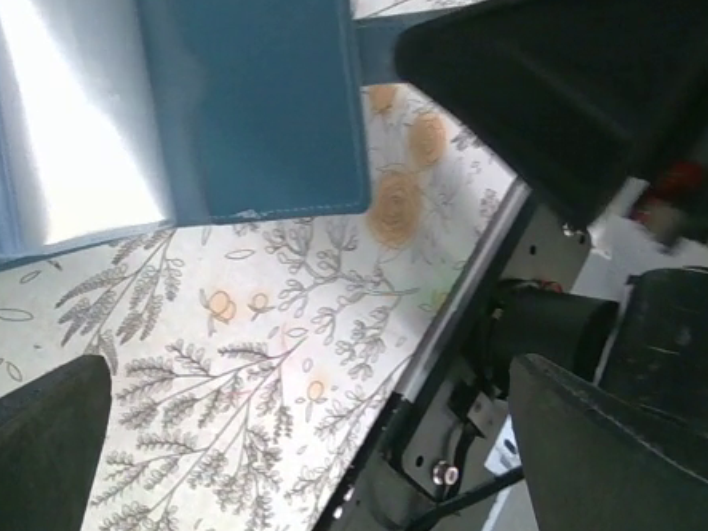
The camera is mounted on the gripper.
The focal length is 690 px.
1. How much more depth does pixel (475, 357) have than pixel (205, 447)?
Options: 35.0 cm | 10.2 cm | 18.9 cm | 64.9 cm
10.2 cm
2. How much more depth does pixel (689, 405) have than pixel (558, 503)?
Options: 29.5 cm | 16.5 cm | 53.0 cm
16.5 cm
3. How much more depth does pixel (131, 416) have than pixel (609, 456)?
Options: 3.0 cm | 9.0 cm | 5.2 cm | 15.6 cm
15.6 cm
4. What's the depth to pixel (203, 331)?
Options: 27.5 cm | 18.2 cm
27.5 cm
